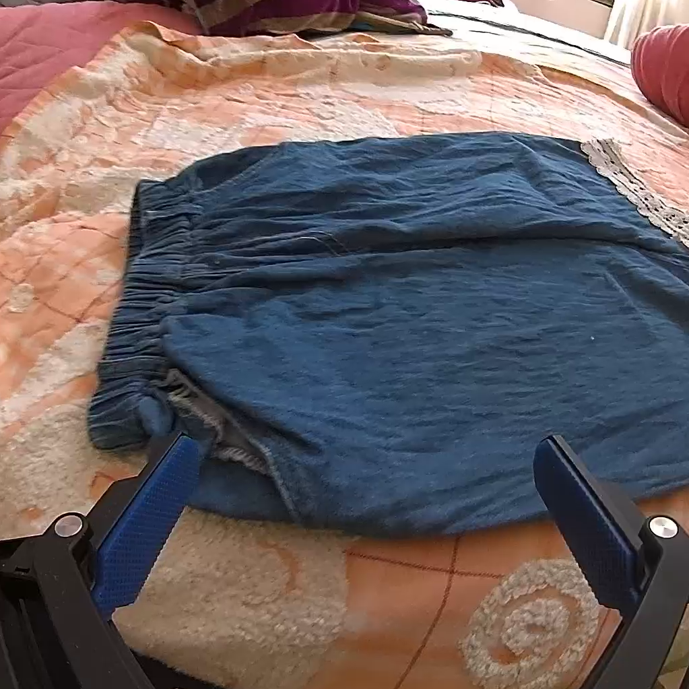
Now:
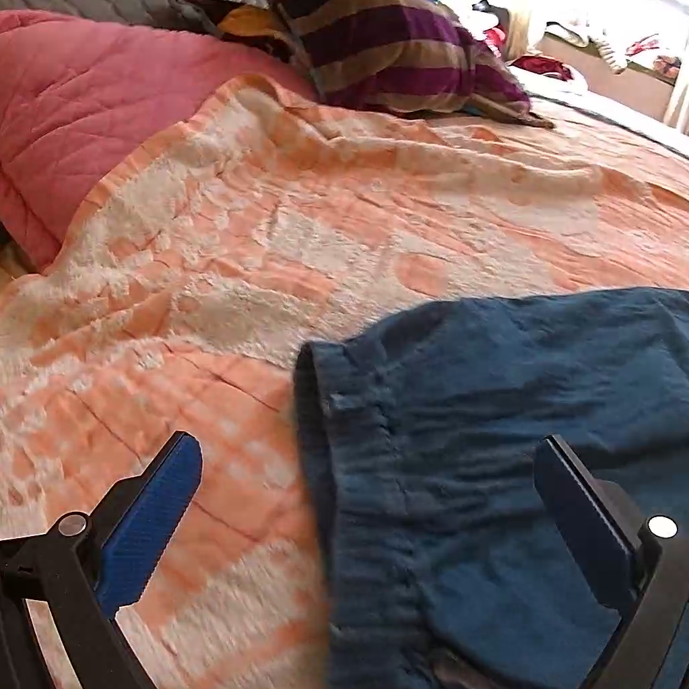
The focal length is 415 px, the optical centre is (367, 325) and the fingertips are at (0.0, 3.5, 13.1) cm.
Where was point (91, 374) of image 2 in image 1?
out of view
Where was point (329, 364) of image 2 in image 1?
[150, 192]
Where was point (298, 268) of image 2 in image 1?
[160, 151]
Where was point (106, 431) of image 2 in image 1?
[0, 276]
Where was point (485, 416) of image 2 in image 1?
[278, 212]
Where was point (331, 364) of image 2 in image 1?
[151, 191]
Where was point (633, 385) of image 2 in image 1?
[461, 193]
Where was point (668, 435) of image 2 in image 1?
[494, 226]
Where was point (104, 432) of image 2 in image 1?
out of view
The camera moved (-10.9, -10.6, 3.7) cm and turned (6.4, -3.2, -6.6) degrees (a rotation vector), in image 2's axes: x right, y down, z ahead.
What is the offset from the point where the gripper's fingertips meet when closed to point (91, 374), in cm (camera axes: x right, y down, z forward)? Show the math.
In image 1: out of view, so can't triangulate
Depth by eye: about 23.0 cm
Right of the camera: about -18.4 cm
Down from the camera: about 3.3 cm
From the fingertips = (right, down, depth) - fingertips = (-18.4, 3.3, 23.0) - (0.0, 3.5, 13.1) = (-18.4, -0.2, 9.9) cm
Between the fingers? no
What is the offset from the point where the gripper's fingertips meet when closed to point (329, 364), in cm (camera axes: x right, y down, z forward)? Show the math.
In image 1: (150, 192)
Lens distortion: too large to triangulate
Depth by eye: about 24.4 cm
Right of the camera = (x - centre x) * depth / focal length = (329 - 367) * 24.4 / 415 = -2.2 cm
Down from the camera = (y - centre y) * depth / focal length = (364 - 325) * 24.4 / 415 = 2.3 cm
From the fingertips = (right, down, depth) - fingertips = (-2.2, 2.3, 24.4) - (0.0, 3.5, 13.1) = (-2.2, -1.2, 11.3) cm
Between the fingers? no
